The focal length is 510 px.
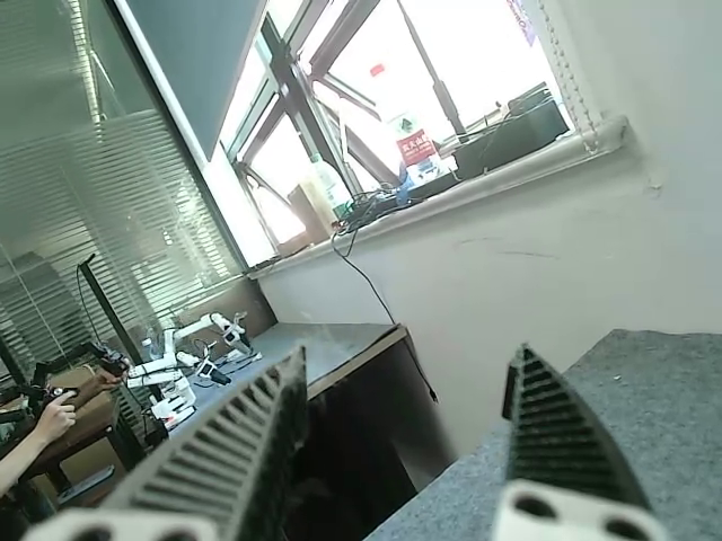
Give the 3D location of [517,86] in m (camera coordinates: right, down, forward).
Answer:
(0.274, -0.320, 0.881)

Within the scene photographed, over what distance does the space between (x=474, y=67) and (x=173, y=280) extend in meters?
1.822

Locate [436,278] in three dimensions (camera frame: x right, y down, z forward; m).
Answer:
(0.176, 0.016, 1.149)

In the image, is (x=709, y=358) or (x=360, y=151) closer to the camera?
(x=709, y=358)

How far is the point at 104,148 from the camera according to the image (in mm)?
2294

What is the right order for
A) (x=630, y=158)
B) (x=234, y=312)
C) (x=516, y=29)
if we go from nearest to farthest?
(x=630, y=158), (x=516, y=29), (x=234, y=312)

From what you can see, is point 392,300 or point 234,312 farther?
point 234,312

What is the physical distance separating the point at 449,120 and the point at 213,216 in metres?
1.624

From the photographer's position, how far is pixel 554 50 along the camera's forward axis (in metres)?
0.670

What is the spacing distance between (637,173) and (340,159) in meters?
0.999

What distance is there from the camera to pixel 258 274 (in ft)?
7.769

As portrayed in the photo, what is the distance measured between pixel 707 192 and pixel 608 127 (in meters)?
0.137

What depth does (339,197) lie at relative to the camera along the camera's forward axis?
64.68 inches

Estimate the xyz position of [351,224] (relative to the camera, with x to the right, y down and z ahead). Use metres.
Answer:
(-0.019, -0.136, 1.473)

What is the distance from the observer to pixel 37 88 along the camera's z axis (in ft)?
7.267

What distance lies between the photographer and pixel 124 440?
1915 mm

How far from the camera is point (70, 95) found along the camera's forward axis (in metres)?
2.259

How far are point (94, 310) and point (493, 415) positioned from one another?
5.949 feet

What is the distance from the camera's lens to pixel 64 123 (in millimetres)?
2245

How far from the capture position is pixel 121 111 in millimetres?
2326

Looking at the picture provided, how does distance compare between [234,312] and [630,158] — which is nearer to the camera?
[630,158]

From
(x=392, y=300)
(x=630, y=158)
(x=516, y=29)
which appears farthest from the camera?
(x=392, y=300)

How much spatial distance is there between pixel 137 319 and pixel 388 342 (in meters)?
1.388
